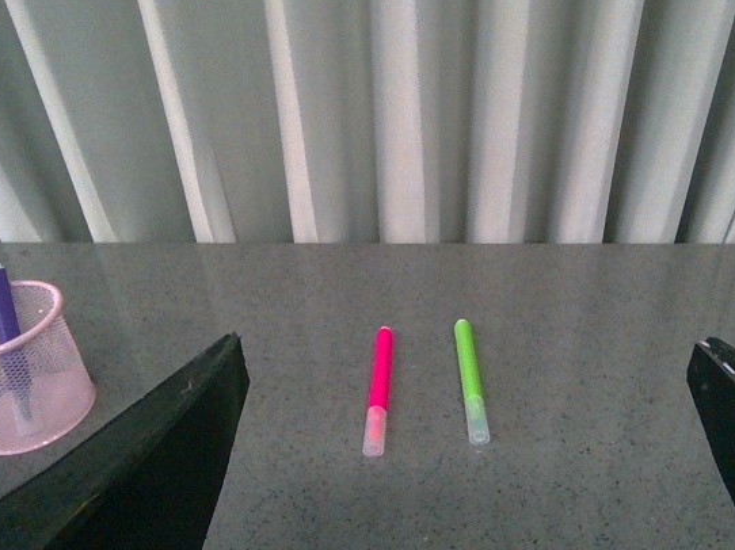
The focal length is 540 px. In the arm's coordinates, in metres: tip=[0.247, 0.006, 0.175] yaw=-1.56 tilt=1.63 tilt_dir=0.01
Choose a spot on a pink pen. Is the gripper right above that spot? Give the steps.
Pink pen: at (379, 393)
Spot straight below the gripper: below the picture
Offset right in the picture ≈ -0.044 m
Offset up in the picture ≈ 0.250 m
Picture right, in the arm's axes = (cos(yaw), sin(yaw)) = (cos(-1.56), sin(-1.56)) = (0.011, -1.000)
Picture up, in the arm's axes = (-sin(yaw), cos(yaw)) = (1.000, 0.011)
Move = offset right × picture right + offset up × picture up = -0.044 × (0.011, -1.000) + 0.250 × (1.000, 0.011) = (0.250, 0.047) m
Target = tip + move = (0.247, 0.006) + (0.250, 0.047) = (0.497, 0.053) m
Distance to move = √(0.250² + 0.047²) = 0.254 m
Lined up (within 0.02 m)? 0.254 ≥ 0.02, so no
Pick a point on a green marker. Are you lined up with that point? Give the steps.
Green marker: at (475, 408)
Spot straight below the gripper: below the picture
Offset right in the picture ≈ 0.032 m
Offset up in the picture ≈ 0.232 m
Picture right, in the arm's axes = (cos(yaw), sin(yaw)) = (cos(-1.56), sin(-1.56)) = (0.011, -1.000)
Picture up, in the arm's axes = (-sin(yaw), cos(yaw)) = (1.000, 0.011)
Move = offset right × picture right + offset up × picture up = 0.032 × (0.011, -1.000) + 0.232 × (1.000, 0.011) = (0.232, -0.029) m
Target = tip + move = (0.247, 0.006) + (0.232, -0.029) = (0.479, -0.023) m
Distance to move = √(0.232² + (-0.029)²) = 0.234 m
Lined up (within 0.02 m)? 0.234 ≥ 0.02, so no
